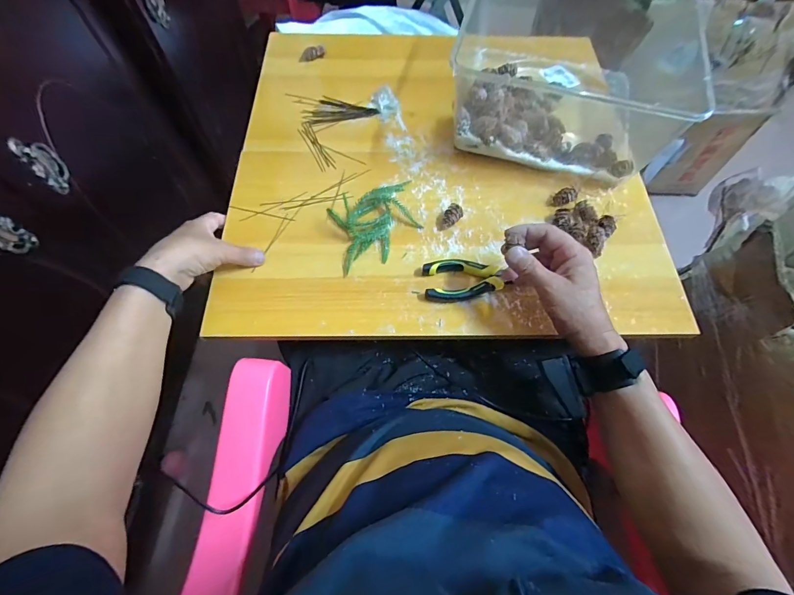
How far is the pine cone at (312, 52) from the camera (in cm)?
65.4
